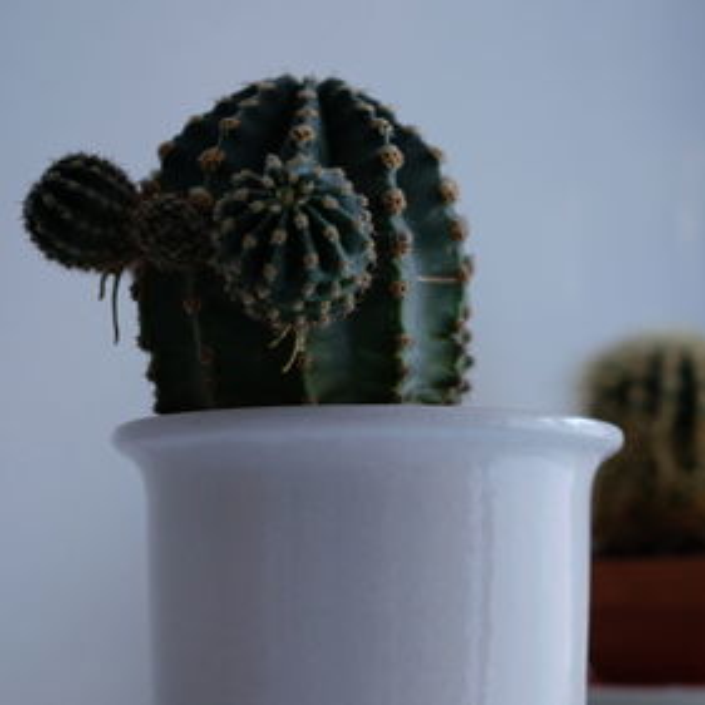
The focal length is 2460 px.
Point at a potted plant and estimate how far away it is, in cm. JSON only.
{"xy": [683, 520], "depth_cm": 89.8}
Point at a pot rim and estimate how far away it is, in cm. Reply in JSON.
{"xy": [365, 425], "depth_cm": 59.6}
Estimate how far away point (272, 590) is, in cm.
59.9
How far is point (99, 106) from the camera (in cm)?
74.6
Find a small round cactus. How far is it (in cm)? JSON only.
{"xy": [678, 447], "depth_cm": 90.1}
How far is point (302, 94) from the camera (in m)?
0.63
